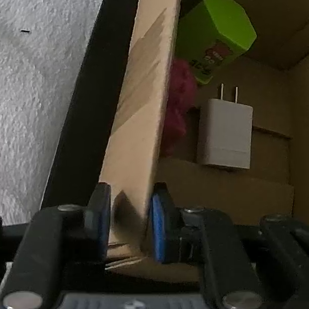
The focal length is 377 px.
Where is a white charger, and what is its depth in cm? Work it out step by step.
Pixel: (225, 136)
Edges: (223, 168), (227, 99)
Size in the image = sqrt((227 - 223)^2 + (168 - 99)^2) = 69 px
Actual size ≈ 4.7 cm
Depth = focal length * actual size / size in the image = 377 * 4.7 / 69 = 25.7 cm
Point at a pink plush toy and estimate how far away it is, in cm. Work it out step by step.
Pixel: (180, 103)
Edges: (174, 146), (186, 61)
Size in the image = sqrt((186 - 174)^2 + (146 - 61)^2) = 86 px
Actual size ≈ 5.7 cm
Depth = focal length * actual size / size in the image = 377 * 5.7 / 86 = 25.0 cm
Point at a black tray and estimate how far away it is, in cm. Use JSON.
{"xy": [82, 88], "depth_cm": 24.2}
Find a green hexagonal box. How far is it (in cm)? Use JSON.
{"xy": [217, 34], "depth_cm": 23.5}
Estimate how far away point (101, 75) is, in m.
0.255
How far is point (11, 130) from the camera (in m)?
0.227
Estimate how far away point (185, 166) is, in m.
0.241
